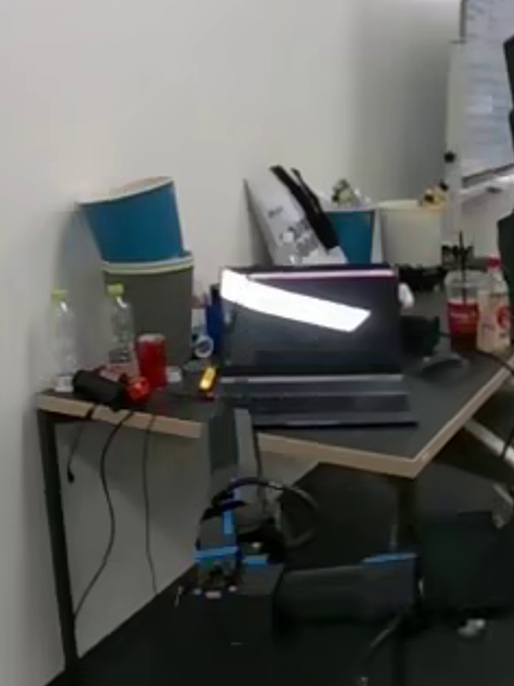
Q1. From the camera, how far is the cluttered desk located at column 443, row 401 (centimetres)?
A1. 159 centimetres.

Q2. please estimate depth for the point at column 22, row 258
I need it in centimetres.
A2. 164 centimetres.

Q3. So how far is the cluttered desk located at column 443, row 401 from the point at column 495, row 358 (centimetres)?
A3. 31 centimetres.

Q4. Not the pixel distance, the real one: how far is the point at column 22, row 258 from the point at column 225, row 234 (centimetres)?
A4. 75 centimetres.

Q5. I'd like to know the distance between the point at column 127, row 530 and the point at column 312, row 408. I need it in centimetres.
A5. 67 centimetres.

